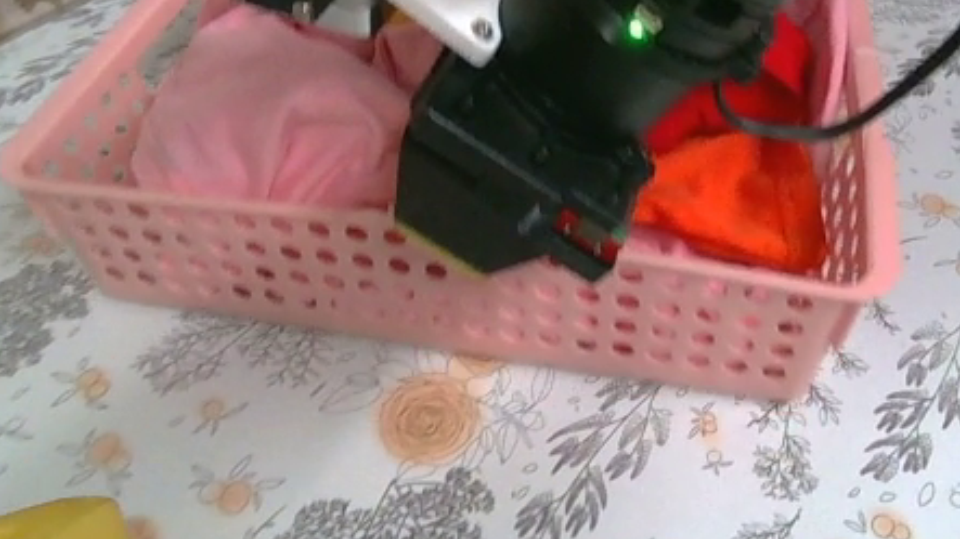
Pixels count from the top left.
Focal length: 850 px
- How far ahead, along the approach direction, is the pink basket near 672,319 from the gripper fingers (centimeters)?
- 19cm.
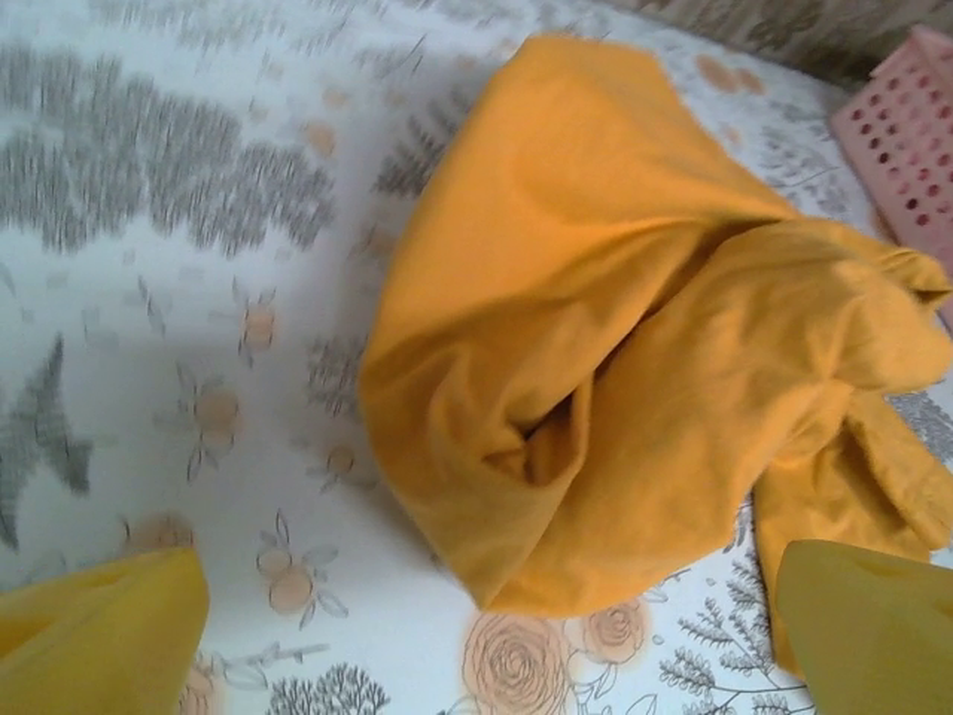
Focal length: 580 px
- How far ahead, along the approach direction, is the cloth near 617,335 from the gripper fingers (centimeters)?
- 11cm.
